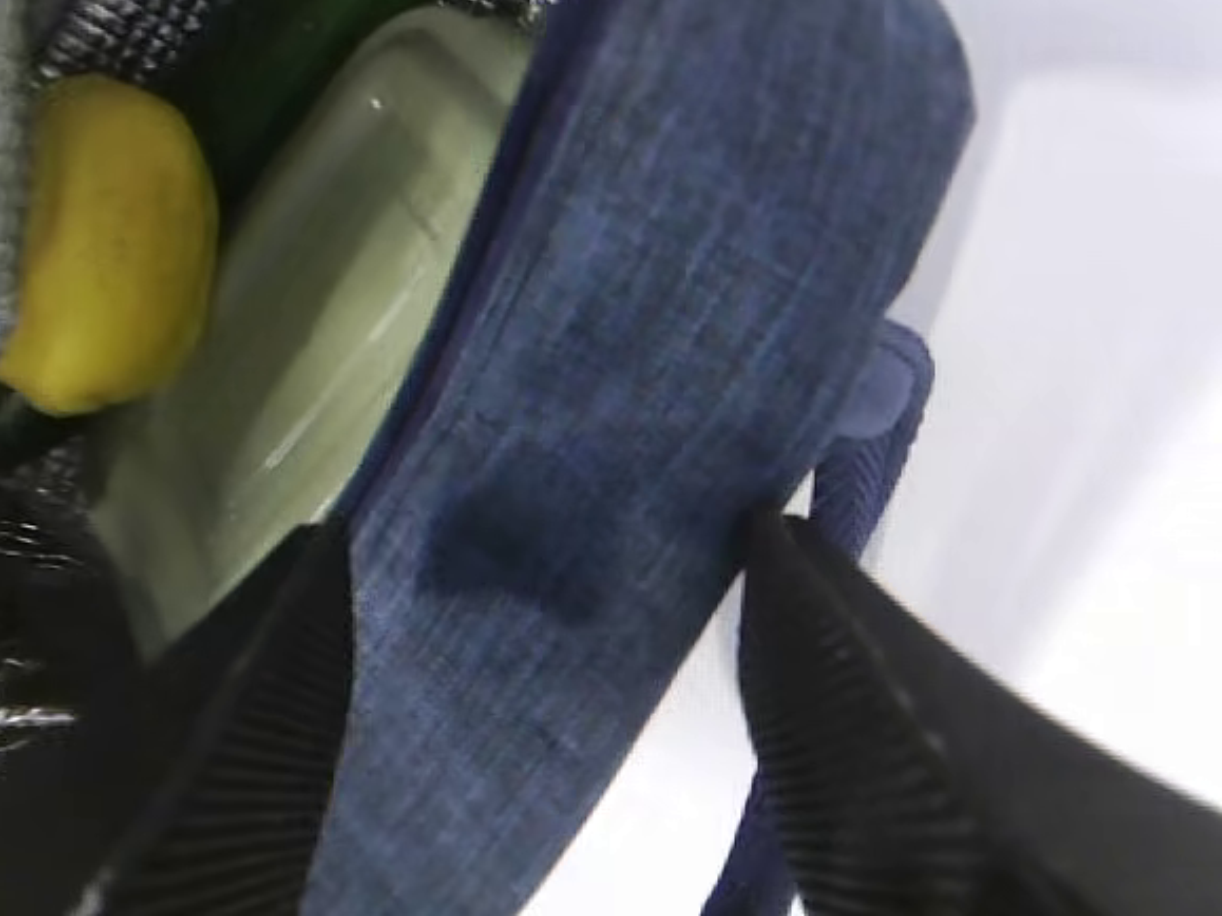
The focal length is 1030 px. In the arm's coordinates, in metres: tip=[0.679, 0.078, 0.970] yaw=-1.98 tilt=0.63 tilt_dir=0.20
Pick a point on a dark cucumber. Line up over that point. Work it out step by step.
Dark cucumber: pixel (304, 20)
Spot straight below the gripper: (560, 582)
Offset right in the picture: about -0.097 m
Offset up in the picture: about 0.120 m
Picture right, in the arm's axes = (cos(yaw), sin(yaw)) = (cos(-1.98), sin(-1.98)) = (-0.398, -0.917)
Picture up, in the arm's axes = (-sin(yaw), cos(yaw)) = (0.917, -0.398)
Move = offset right * picture right + offset up * picture up = -0.097 * (-0.398, -0.917) + 0.120 * (0.917, -0.398) = (0.149, 0.041) m
Target = tip + move = (0.679, 0.078) + (0.149, 0.041) = (0.828, 0.119) m
Distance to move = sqrt(0.149^2 + 0.041^2) = 0.155 m
Already lined up (within 0.02 m)? 0.155 >= 0.02, so no
